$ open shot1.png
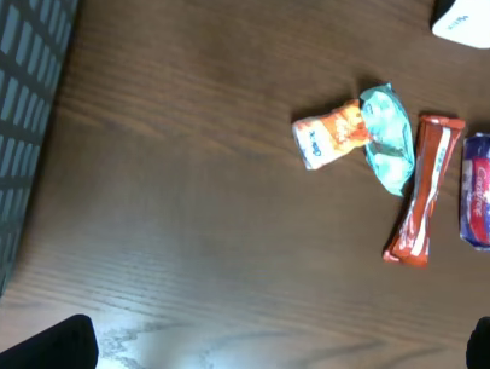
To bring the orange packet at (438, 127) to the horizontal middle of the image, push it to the left.
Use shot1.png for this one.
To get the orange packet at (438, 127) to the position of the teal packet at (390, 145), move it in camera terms 0.066 m to the left, 0.026 m down and 0.035 m back.
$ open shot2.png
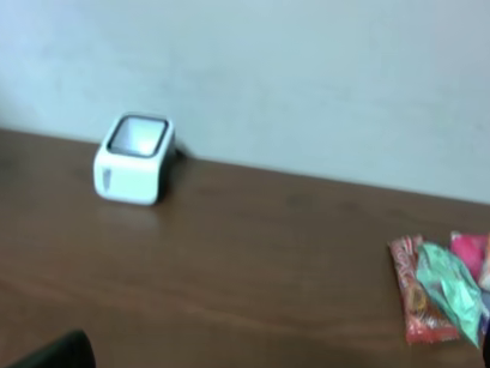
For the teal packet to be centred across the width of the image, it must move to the left.
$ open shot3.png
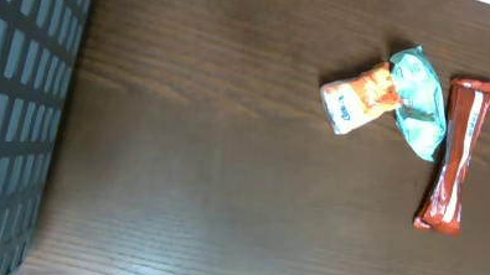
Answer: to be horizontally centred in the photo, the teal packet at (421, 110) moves left.
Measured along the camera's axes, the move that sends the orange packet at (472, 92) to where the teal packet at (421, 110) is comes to 0.069 m to the left, 0.026 m down and 0.036 m back.
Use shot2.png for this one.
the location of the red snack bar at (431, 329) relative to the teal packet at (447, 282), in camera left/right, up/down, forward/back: 0.023 m to the left, 0.045 m down and 0.016 m back
